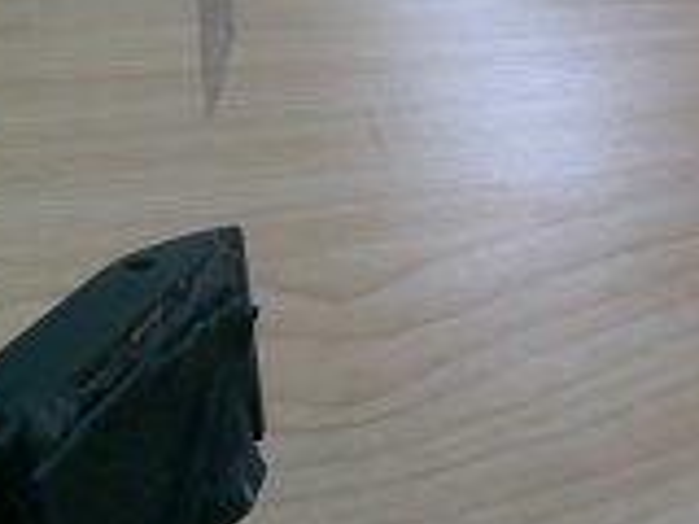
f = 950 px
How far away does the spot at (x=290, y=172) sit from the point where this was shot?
Approximately 21.1 centimeters
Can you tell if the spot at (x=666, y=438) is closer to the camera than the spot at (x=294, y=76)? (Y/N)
Y
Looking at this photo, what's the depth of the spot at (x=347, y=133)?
Approximately 22.1 centimeters
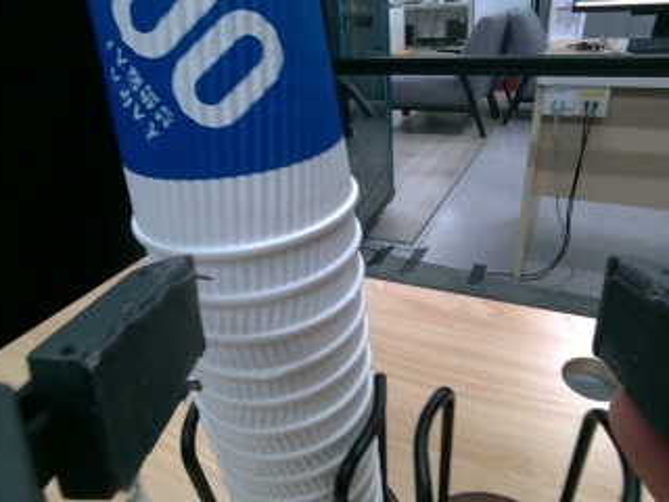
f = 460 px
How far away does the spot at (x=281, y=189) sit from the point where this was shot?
Approximately 13.0 centimeters
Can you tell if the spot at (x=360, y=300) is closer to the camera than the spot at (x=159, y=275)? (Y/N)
N
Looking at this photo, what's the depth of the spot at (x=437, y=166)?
Approximately 264.7 centimeters
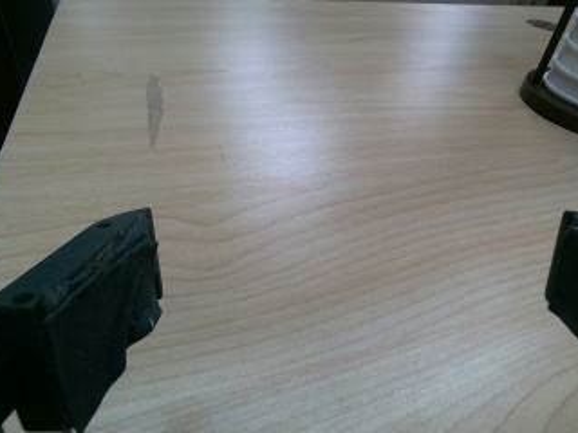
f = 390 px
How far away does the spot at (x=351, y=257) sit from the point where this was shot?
Approximately 16.6 centimeters
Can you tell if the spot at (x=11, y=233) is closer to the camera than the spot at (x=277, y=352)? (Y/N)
N
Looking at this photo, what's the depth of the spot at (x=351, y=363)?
Approximately 13.0 centimeters
